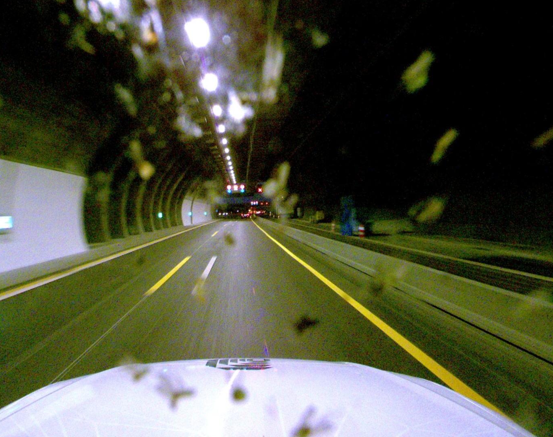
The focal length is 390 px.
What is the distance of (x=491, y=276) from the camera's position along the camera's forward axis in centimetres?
916

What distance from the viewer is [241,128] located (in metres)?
30.2

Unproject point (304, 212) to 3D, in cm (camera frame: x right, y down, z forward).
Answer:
(419, -105, 6579)

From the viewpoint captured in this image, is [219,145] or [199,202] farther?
[199,202]

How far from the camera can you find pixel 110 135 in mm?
15209

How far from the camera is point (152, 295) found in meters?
7.06

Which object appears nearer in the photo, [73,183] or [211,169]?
[73,183]

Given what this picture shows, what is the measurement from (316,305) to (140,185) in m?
20.3

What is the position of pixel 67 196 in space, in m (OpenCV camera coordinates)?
(-7.89, -0.80, 13.93)

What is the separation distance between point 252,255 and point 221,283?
5.52 metres

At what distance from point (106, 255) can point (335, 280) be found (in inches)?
348

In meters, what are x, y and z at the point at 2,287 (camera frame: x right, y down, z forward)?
(-5.55, 1.38, 7.37)

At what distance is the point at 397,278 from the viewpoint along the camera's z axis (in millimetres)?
7781

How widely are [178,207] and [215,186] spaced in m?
21.8

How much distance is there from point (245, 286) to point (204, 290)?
91 cm

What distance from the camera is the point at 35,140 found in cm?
1066

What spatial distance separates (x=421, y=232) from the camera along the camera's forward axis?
23118 mm

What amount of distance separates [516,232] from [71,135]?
1639 cm

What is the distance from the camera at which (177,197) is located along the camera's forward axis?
127ft

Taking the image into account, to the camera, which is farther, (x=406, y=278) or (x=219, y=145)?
(x=219, y=145)

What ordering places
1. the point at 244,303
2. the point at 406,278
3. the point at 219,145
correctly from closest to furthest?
the point at 244,303
the point at 406,278
the point at 219,145

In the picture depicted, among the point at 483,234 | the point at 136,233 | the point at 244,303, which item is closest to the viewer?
the point at 244,303

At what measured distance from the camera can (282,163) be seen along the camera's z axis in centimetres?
5039
